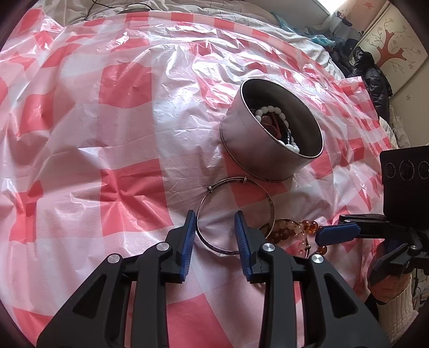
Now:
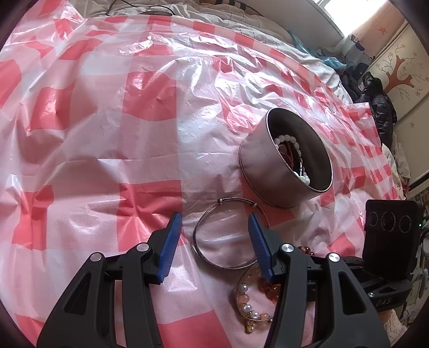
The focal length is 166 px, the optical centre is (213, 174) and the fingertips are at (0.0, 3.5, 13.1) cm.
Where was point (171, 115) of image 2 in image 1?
[147, 99]
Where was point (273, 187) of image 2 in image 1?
[260, 160]
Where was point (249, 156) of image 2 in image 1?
[229, 129]
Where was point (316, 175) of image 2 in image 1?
[308, 145]
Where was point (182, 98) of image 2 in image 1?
[157, 82]
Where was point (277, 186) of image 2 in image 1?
[264, 159]
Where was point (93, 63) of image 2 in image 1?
[72, 65]
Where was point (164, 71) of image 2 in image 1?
[138, 61]
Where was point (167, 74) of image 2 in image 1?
[141, 63]
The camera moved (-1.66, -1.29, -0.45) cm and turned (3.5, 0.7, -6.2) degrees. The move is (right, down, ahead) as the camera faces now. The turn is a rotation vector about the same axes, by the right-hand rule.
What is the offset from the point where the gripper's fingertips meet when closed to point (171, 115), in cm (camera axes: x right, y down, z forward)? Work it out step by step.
Same point in image 1: (147, 99)
Lens distortion: too large to triangulate
Depth by eye: about 14.0 cm
Right of the camera: about -3.8 cm
Down from the camera: about -5.3 cm
Offset = (right, down, depth) - fingertips = (-3.8, -5.3, 14.0) - (0.0, 3.5, 13.1) = (-3.8, -8.8, 0.9) cm
Between the fingers? no
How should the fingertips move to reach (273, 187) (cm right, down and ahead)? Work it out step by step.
Same point in image 1: (260, 160)
Lens distortion: too large to triangulate
Depth by eye: about 13.9 cm
Right of the camera: about 5.3 cm
Down from the camera: about 1.2 cm
Offset = (right, down, depth) - fingertips = (5.3, 1.2, 13.9) - (0.0, 3.5, 13.1) = (5.3, -2.3, 0.8) cm
Between the fingers? no
